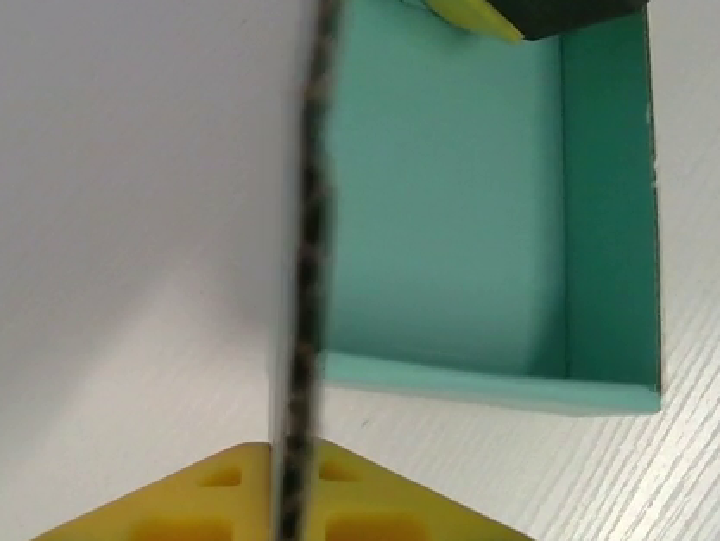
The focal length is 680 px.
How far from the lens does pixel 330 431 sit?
23.5 cm

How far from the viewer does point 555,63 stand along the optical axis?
0.27 meters

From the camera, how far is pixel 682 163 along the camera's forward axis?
273 mm

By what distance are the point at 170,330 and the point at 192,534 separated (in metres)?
0.17

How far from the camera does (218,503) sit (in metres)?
0.07

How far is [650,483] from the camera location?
0.25 meters

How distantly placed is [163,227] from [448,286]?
103mm

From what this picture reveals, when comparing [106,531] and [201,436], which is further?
[201,436]

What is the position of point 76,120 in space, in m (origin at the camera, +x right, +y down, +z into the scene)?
(-0.107, -0.056, 0.241)

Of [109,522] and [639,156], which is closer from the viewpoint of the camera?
[109,522]

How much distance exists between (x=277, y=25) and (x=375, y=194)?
0.08 meters

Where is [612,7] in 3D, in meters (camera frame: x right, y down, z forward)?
(0.075, -0.078, 0.206)

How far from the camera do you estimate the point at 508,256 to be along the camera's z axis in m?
0.25

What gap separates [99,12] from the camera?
0.822 ft

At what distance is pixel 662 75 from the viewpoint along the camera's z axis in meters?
0.28

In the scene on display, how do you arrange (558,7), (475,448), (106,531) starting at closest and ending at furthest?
1. (106,531)
2. (558,7)
3. (475,448)

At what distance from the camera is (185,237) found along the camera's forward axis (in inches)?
9.44

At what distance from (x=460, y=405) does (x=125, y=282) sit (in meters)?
0.12

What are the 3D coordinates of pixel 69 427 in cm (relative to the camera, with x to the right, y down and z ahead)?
(-9.8, 5.3, 22.2)

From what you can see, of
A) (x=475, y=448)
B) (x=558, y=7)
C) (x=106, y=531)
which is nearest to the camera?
(x=106, y=531)

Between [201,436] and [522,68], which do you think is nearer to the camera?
[201,436]

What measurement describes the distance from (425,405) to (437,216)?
0.07m

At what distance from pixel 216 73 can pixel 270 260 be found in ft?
0.25
